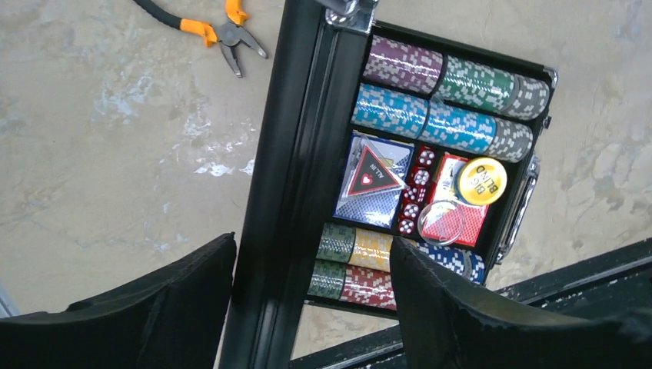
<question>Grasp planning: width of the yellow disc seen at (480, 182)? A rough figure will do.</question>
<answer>53 millimeters, roughly.</answer>
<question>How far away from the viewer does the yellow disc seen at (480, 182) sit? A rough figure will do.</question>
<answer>Close to 334 millimeters.</answer>
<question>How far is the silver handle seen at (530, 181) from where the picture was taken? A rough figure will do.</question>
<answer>Somewhere near 371 millimeters.</answer>
